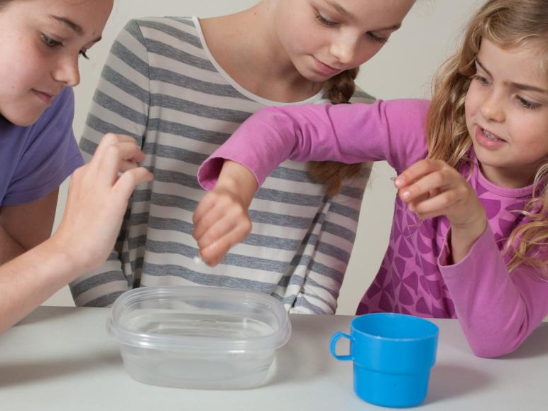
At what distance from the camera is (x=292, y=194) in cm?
153

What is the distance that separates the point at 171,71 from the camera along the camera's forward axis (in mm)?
1436

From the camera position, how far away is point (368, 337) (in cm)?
94

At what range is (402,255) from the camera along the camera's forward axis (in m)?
1.50

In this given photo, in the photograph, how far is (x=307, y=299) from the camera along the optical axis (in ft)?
5.04

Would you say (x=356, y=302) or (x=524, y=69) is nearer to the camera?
(x=524, y=69)

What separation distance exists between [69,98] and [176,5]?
121 centimetres

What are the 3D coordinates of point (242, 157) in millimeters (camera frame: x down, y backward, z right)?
(-67, -1225, -45)

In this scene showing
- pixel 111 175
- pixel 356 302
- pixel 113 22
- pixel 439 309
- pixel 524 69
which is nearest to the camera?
pixel 111 175

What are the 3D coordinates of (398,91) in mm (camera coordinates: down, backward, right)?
(-353, -2686, 385)

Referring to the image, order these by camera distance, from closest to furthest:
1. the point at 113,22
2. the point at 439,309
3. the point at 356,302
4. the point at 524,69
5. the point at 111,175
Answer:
the point at 111,175, the point at 524,69, the point at 439,309, the point at 113,22, the point at 356,302

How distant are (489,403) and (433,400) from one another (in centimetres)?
6

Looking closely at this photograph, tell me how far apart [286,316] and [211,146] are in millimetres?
499

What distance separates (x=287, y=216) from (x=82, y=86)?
1205mm

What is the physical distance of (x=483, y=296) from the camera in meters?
1.12

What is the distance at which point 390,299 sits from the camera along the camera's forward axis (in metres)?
1.53

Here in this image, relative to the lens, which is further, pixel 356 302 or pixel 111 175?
pixel 356 302

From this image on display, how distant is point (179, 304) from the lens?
3.66 ft

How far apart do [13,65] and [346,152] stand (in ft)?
1.85

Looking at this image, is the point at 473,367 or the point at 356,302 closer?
the point at 473,367

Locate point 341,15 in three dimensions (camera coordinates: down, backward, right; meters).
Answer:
(-0.28, -1.28, 0.10)

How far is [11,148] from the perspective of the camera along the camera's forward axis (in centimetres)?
126

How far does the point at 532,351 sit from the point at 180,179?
643 millimetres
